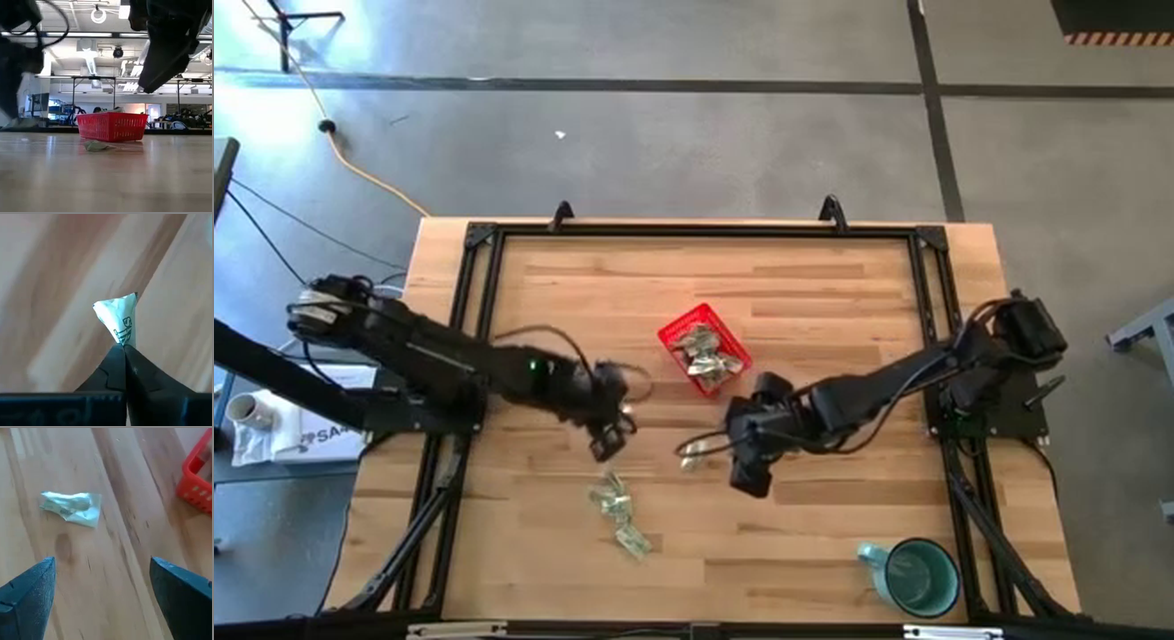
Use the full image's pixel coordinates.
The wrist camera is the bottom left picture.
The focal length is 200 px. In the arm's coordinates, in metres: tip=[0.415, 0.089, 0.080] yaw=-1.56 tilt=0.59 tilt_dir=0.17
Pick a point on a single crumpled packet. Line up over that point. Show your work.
Single crumpled packet: pixel (70, 506)
Spot straight below the gripper: (107, 569)
Error right in the picture ≈ -0.036 m
Error up in the picture ≈ 0.063 m
Picture right, in the arm's axes = (cos(yaw), sin(yaw)) = (cos(-1.56), sin(-1.56)) = (0.011, -1.000)
Picture up, in the arm's axes = (-sin(yaw), cos(yaw)) = (1.000, 0.011)
Move = error right × picture right + error up × picture up = -0.036 × (0.011, -1.000) + 0.063 × (1.000, 0.011) = (0.063, 0.037) m
New position = tip + move = (0.415, 0.089) + (0.063, 0.037) = (0.478, 0.126) m
Distance to move = √(0.063² + 0.037²) = 0.073 m
Already lined up (within 0.02 m)? 0.073 ≥ 0.02, so no
